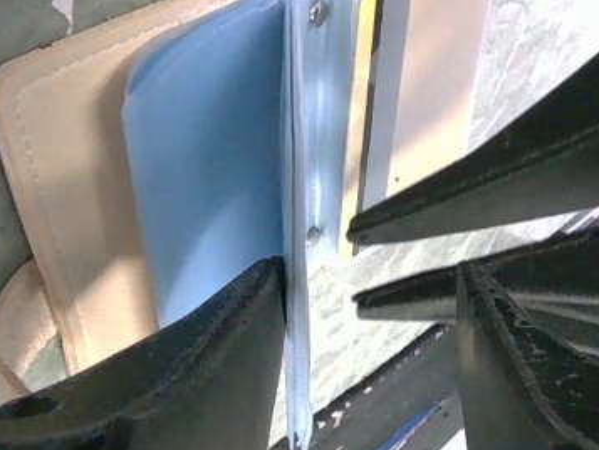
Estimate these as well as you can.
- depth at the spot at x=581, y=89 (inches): 5.4
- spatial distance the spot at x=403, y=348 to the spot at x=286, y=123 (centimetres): 19.4
